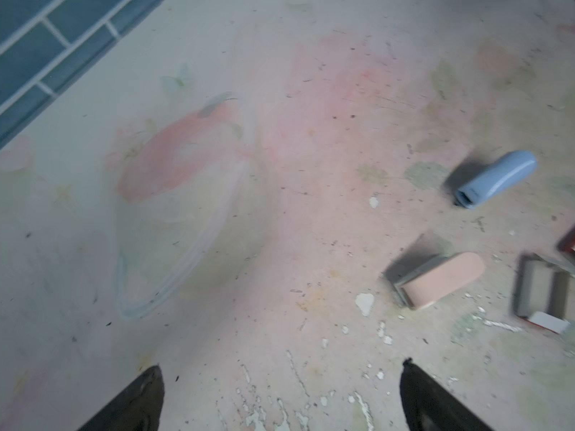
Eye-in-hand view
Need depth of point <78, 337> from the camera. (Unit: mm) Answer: Around 241 mm.
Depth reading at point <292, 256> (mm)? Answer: About 254 mm from the camera.
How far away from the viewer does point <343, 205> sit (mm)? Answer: Close to 267 mm.
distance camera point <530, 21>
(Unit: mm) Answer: About 319 mm.
